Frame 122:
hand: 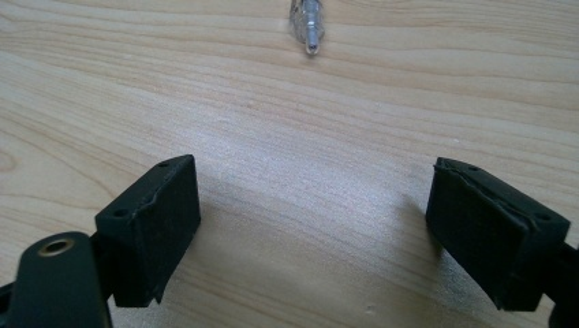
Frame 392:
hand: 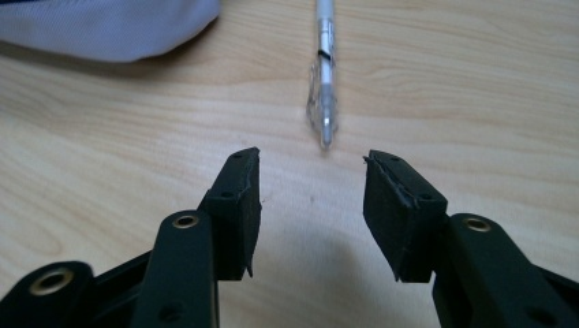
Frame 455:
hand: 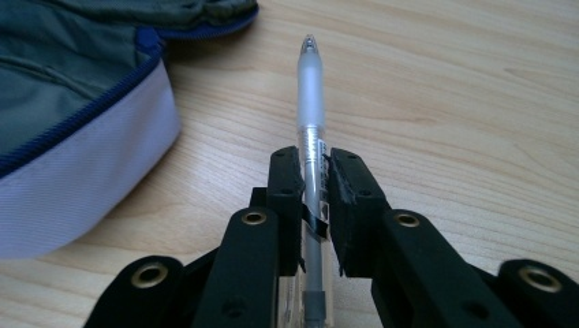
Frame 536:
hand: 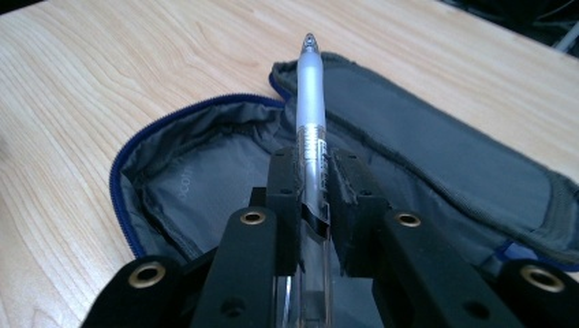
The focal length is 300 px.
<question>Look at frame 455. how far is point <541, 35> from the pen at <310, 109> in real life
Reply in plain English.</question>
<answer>Between the pen at <310, 109> and point <541, 35>, the distance is 20.4 cm.</answer>
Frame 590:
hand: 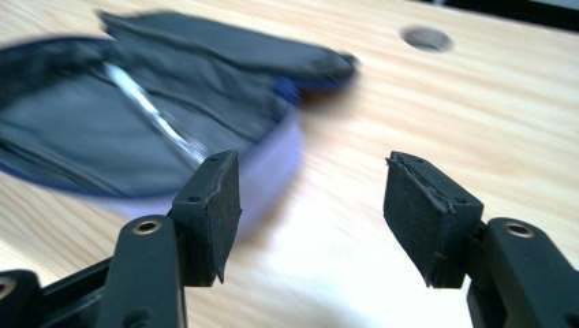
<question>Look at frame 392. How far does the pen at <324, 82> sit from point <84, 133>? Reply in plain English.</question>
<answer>A string stretched from point <84, 133> to the pen at <324, 82> would measure 12.9 cm.</answer>
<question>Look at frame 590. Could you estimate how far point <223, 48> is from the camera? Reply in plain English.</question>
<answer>In camera coordinates, point <223, 48> has a depth of 21.6 cm.</answer>
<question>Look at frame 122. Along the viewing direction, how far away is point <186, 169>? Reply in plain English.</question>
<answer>Point <186, 169> is at a depth of 8.2 cm.</answer>
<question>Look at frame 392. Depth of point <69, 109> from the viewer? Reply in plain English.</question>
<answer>Point <69, 109> sits 16.3 cm from the camera.</answer>
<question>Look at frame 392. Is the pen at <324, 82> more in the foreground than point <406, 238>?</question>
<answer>no</answer>
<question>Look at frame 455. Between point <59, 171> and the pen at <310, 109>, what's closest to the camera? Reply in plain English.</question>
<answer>Point <59, 171> and the pen at <310, 109> differ in depth, and the closer of them is point <59, 171>.</answer>
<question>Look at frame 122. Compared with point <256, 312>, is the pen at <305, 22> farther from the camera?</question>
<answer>yes</answer>
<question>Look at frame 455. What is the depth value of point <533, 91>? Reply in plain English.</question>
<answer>The range from the camera to point <533, 91> is 18.3 cm.</answer>
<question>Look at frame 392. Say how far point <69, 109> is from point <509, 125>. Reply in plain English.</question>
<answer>The vector from point <69, 109> to point <509, 125> has a length of 23.7 cm.</answer>
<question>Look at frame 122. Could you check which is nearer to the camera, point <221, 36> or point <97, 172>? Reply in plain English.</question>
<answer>Of point <221, 36> and point <97, 172>, the camera is closer to point <97, 172>.</answer>
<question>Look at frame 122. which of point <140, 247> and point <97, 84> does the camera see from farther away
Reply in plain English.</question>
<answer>As for point <140, 247> and point <97, 84>, the farther away is point <97, 84>.</answer>
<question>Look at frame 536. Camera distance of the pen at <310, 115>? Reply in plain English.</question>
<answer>In camera coordinates, the pen at <310, 115> has a depth of 12.7 cm.</answer>
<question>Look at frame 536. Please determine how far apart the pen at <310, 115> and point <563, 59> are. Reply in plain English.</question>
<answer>The segment joining the pen at <310, 115> and point <563, 59> has a length of 31.5 cm.</answer>
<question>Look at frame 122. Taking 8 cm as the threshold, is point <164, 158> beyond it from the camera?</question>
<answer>yes</answer>
